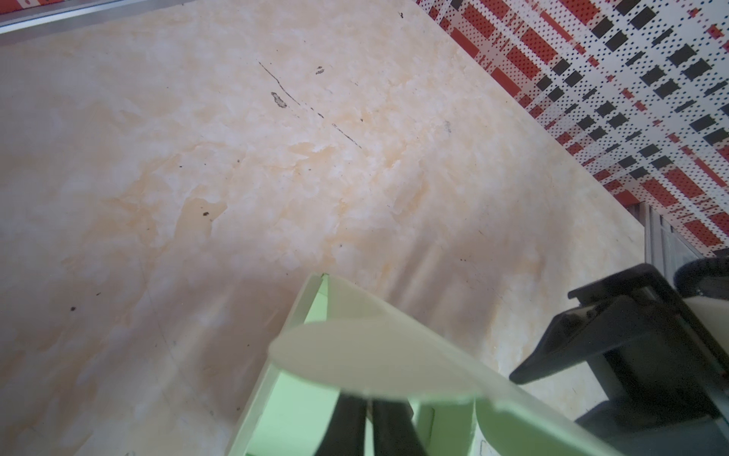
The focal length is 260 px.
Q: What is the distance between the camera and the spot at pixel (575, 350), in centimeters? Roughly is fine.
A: 15
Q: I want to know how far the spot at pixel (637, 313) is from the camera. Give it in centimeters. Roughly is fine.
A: 15
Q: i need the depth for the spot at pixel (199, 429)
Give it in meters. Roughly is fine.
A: 0.16
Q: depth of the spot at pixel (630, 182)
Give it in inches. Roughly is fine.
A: 20
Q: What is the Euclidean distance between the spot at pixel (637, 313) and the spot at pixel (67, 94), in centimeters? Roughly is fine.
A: 43
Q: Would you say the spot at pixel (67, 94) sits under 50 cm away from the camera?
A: yes
